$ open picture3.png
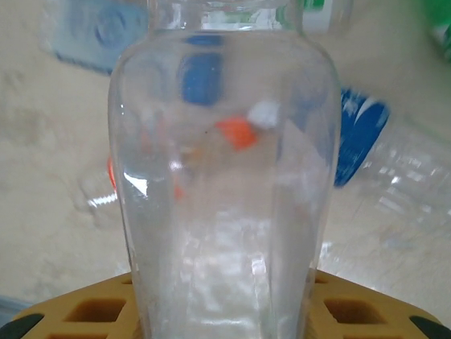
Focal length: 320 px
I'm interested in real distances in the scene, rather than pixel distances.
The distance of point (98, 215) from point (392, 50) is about 302 millimetres.
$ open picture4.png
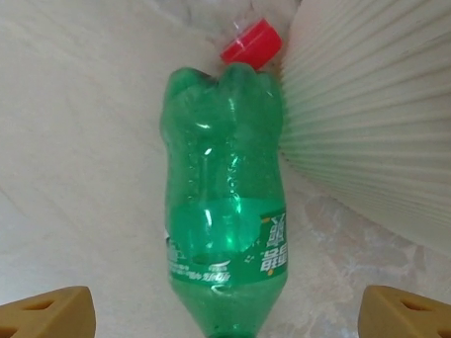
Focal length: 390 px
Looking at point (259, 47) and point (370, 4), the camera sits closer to point (370, 4).
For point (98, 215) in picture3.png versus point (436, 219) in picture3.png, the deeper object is point (98, 215) in picture3.png.
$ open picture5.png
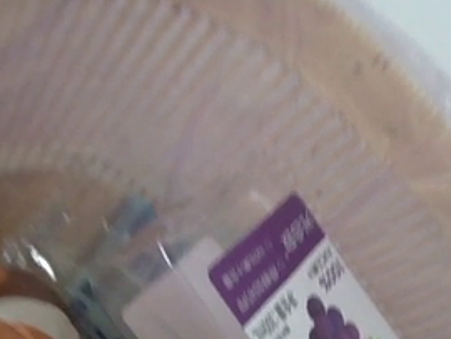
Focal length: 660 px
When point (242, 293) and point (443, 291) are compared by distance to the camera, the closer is point (242, 293).
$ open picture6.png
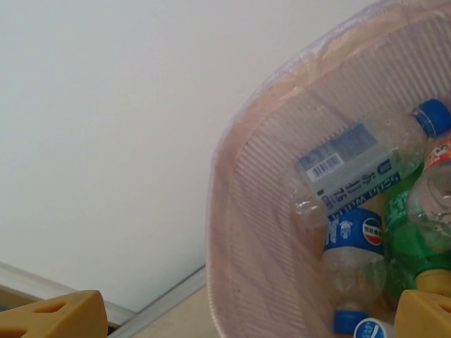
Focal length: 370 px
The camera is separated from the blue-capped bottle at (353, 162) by 329 millimetres.
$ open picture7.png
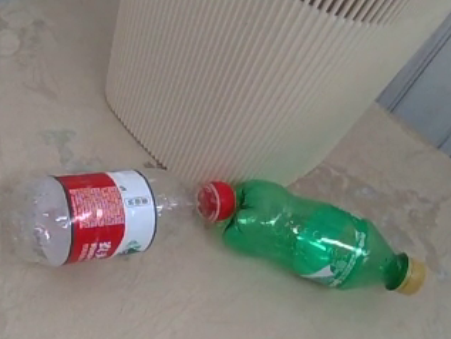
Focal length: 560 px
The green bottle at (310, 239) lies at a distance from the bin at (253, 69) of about 137 millimetres.
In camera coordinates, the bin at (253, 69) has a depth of 398 millimetres.
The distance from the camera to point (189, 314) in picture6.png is 701 millimetres.
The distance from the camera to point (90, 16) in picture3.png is 250 millimetres.
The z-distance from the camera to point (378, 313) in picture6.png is 332 millimetres.
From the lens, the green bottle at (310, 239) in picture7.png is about 437 millimetres away.
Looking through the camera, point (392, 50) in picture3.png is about 239 millimetres away.
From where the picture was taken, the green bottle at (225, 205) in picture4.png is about 177 millimetres away.
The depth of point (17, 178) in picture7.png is 431 millimetres.
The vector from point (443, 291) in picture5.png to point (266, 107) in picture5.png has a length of 84 millimetres.
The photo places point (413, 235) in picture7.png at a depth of 560 millimetres.
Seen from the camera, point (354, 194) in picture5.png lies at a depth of 211 millimetres.
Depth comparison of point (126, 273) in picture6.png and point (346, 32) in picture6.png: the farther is point (126, 273) in picture6.png.
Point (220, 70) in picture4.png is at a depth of 231 millimetres.
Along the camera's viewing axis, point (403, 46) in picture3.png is 237 millimetres out.
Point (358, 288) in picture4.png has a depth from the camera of 252 millimetres.
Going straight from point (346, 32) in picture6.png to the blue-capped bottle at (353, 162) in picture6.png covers 114 millimetres.
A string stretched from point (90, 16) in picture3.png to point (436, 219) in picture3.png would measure 312 millimetres.
